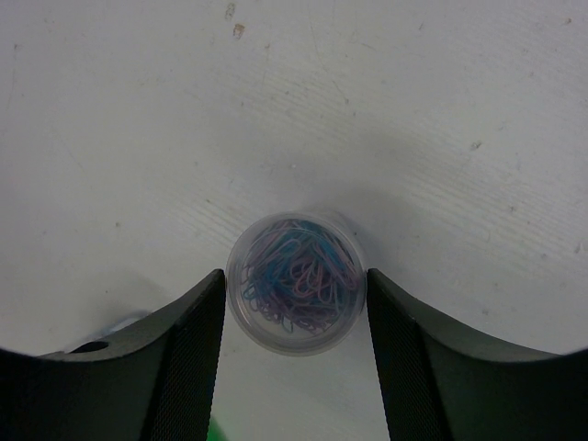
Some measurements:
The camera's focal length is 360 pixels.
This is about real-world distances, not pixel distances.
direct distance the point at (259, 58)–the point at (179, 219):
9.8 centimetres
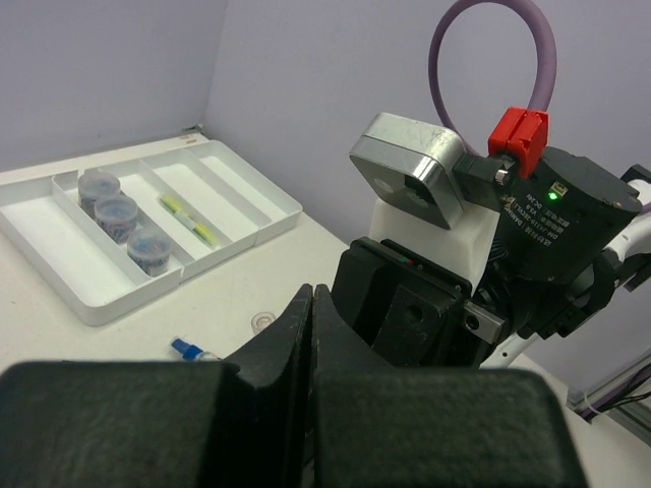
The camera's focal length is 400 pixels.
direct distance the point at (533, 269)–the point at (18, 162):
82.5 centimetres
